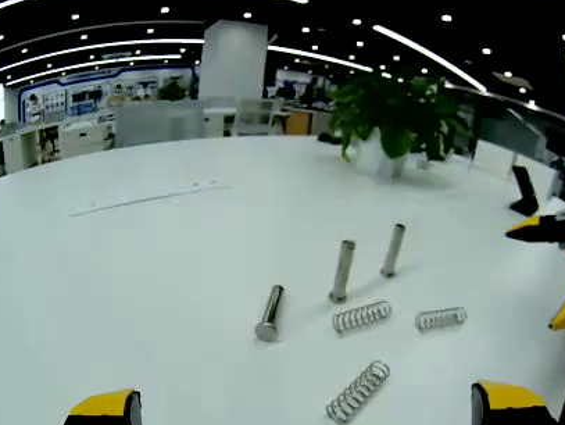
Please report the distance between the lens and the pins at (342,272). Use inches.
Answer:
Its depth is about 9.7 inches.
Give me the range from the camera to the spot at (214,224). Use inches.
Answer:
15.4 inches from the camera.
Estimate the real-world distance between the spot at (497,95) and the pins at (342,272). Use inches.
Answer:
That's roughly 261.9 inches.
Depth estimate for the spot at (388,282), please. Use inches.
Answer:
Depth: 11.5 inches.
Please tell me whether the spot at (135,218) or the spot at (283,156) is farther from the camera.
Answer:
The spot at (283,156) is the farther one.
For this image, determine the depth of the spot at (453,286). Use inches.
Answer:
Close to 11.4 inches.
